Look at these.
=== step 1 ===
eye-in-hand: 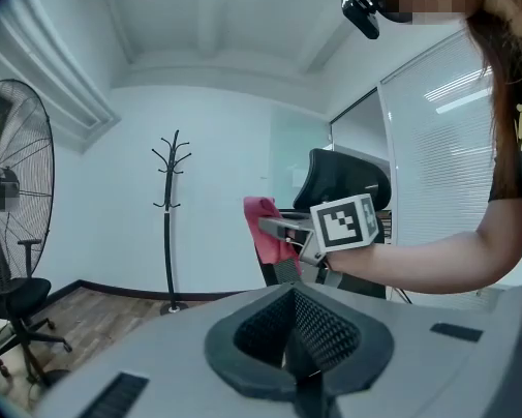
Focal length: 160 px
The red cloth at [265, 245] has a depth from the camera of 0.31 metres.
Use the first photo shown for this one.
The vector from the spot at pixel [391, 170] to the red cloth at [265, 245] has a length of 1.37 metres.
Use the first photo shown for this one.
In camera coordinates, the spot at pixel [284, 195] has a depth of 1.75 metres.
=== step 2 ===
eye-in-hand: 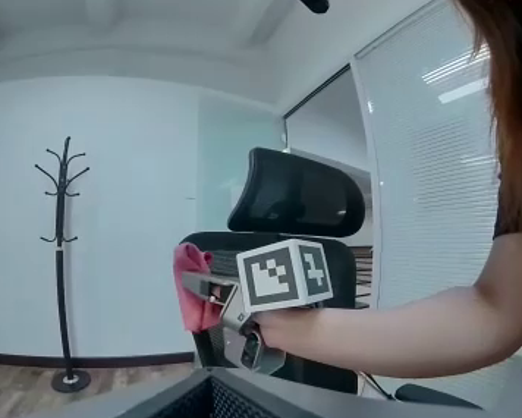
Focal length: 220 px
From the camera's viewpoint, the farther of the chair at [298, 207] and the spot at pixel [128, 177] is the spot at pixel [128, 177].
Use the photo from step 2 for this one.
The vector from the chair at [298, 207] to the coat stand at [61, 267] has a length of 1.49 metres.
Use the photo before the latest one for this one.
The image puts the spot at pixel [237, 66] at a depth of 1.75 metres.
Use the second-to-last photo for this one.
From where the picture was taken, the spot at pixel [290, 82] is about 1.88 metres away.
